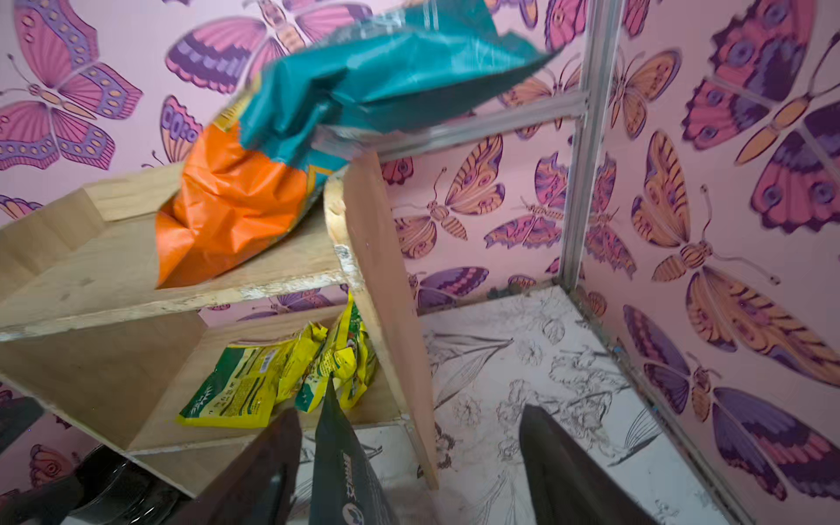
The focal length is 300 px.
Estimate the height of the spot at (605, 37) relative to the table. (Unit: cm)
47.3 centimeters
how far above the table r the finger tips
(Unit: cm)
45.4 centimeters
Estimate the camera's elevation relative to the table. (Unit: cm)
54.9 centimeters
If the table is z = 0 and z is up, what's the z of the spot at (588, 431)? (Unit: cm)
0.0 centimeters
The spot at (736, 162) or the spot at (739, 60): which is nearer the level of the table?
the spot at (736, 162)
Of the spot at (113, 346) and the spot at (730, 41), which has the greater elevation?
the spot at (730, 41)
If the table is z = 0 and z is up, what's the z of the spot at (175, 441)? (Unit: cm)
21.4 centimeters
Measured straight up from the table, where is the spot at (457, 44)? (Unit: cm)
53.8 centimeters
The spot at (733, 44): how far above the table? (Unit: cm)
46.6 centimeters
